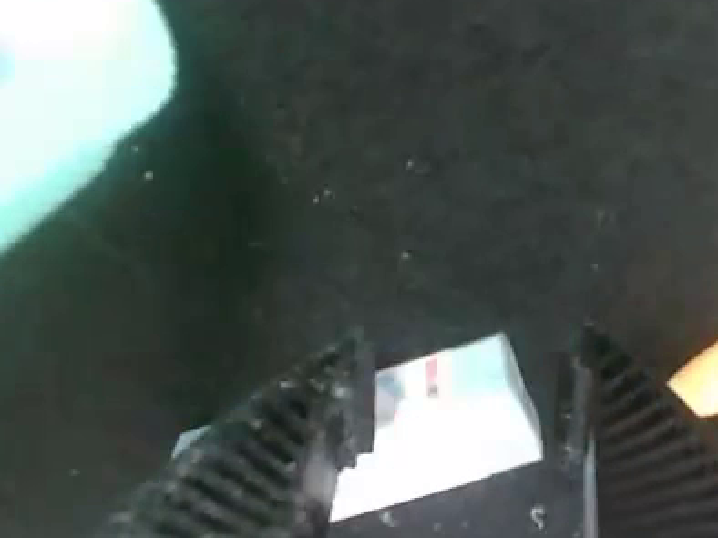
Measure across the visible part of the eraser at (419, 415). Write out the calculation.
Real span ≈ 2.4 cm
Edges: (404, 363), (442, 491)
Span in the image = √((442 − 404)² + (491 − 363)²) = 134 px
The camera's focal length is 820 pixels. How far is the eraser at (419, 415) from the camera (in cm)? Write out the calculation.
Distance from the camera = focal length × real span ÷ span in the image = 820 × 2.4 ÷ 134 = 14.7 cm
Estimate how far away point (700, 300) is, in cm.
13.6
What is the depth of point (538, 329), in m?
0.139
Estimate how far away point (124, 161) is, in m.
0.128
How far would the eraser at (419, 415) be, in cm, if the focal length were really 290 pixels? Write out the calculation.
Distance from the camera = focal length × real span ÷ span in the image = 290 × 2.4 ÷ 134 = 5.2 cm
